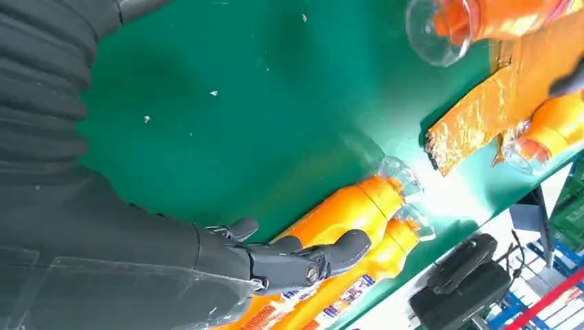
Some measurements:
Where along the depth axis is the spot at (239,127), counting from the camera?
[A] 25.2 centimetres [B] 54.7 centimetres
[A] 25.2 centimetres
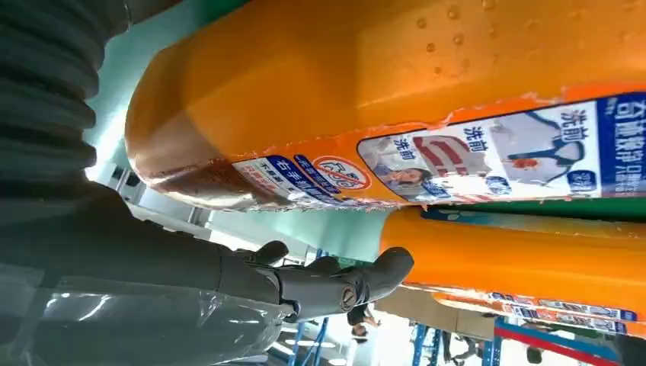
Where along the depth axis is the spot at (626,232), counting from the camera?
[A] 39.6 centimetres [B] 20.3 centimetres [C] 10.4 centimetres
[B] 20.3 centimetres
